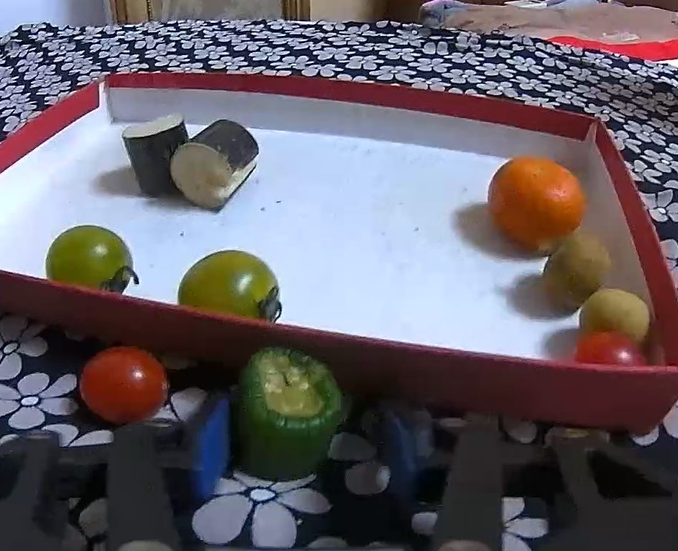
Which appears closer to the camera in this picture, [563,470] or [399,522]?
[563,470]

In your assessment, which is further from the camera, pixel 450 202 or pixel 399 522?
pixel 450 202

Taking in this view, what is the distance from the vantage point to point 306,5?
3.535 feet

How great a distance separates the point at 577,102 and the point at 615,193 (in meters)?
0.214

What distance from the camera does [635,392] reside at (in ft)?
0.484

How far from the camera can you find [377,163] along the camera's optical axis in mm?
296

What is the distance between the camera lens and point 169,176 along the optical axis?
26.8 centimetres

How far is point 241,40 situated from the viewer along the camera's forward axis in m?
0.536

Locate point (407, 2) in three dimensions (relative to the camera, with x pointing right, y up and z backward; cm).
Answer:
(16.4, 62.5, -114.2)

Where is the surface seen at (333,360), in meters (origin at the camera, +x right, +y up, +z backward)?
(-0.001, -0.025, -0.160)

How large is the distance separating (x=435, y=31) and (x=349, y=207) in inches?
15.68

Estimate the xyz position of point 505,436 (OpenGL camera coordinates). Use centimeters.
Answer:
(5.3, -5.1, -16.2)

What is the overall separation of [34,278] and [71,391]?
42mm

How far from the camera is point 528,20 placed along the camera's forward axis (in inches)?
40.44

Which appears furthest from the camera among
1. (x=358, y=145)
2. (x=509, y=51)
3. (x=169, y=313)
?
(x=509, y=51)

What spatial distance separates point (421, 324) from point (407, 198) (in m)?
0.088

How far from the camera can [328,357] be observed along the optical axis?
0.523 feet

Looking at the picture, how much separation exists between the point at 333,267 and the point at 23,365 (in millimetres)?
132

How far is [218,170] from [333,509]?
0.167 meters

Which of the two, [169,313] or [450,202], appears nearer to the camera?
[169,313]

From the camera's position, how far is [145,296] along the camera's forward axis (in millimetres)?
211

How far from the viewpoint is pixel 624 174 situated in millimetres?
234

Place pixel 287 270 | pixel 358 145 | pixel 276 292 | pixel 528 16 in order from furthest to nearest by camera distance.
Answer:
pixel 528 16 → pixel 358 145 → pixel 287 270 → pixel 276 292
